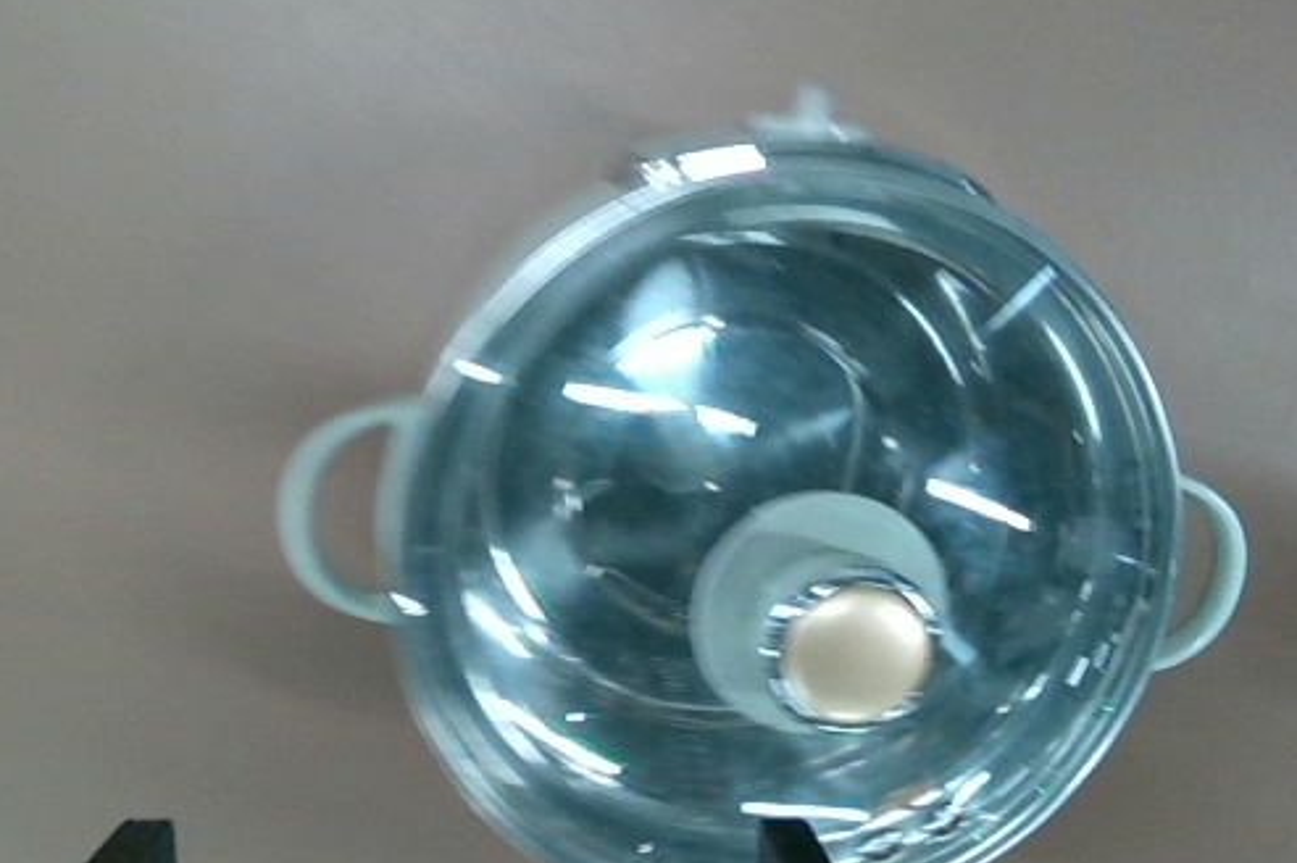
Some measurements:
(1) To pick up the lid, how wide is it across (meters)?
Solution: 0.241
